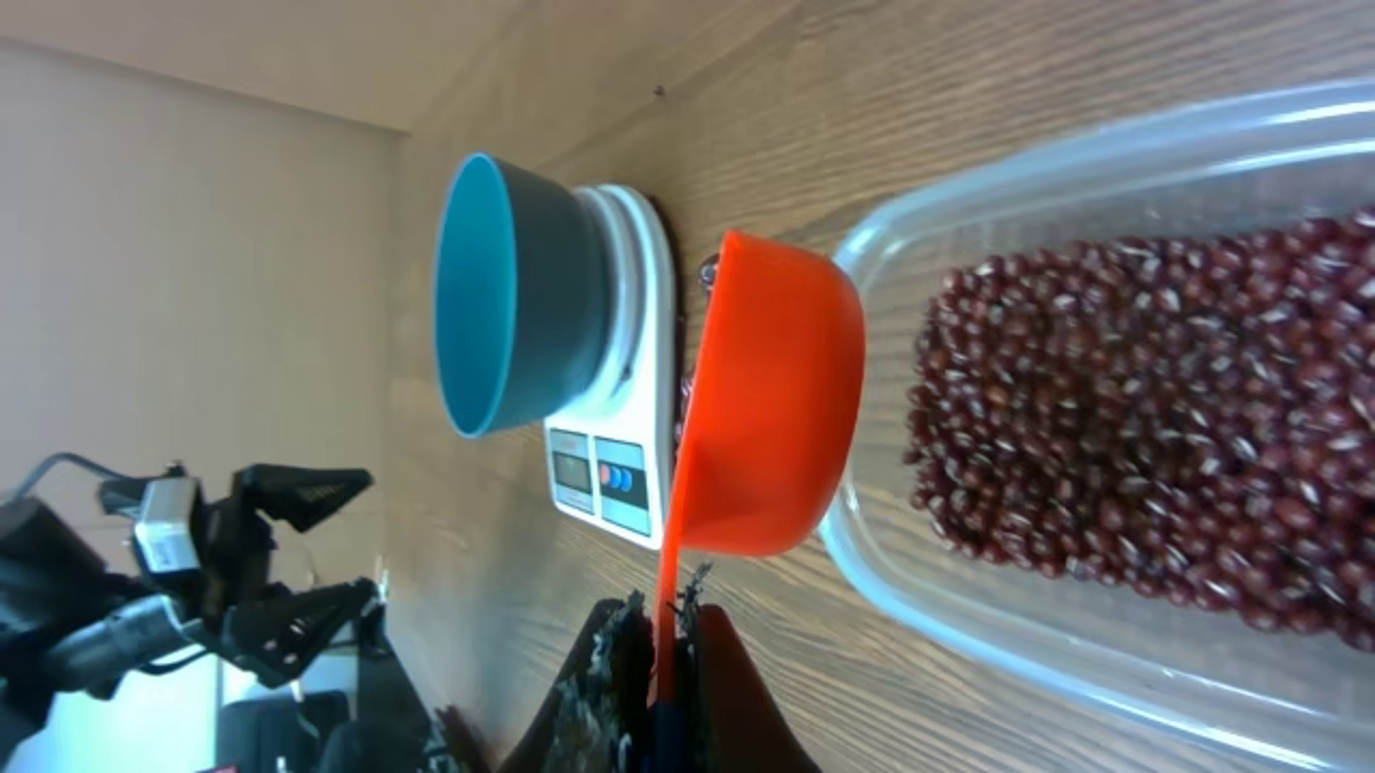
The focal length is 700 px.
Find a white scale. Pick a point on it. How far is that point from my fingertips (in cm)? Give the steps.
Where the fingertips would meet: at (680, 639), depth ≈ 9.5 cm
White scale: at (609, 436), depth ≈ 43.1 cm
Forward = object depth - fingertip depth = 43.1 - 9.5 = 33.6 cm
Right of the fingertips ≈ -4.4 cm
Down from the fingertips ≈ -0.2 cm
Distance = √(forward² + right² + down²) = √(33.6² + (-4.4)² + (-0.2)²) = 33.9 cm
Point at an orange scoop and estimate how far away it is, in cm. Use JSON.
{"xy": [780, 357], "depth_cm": 10.7}
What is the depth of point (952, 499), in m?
0.207
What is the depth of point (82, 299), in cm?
90.9
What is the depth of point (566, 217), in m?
0.376
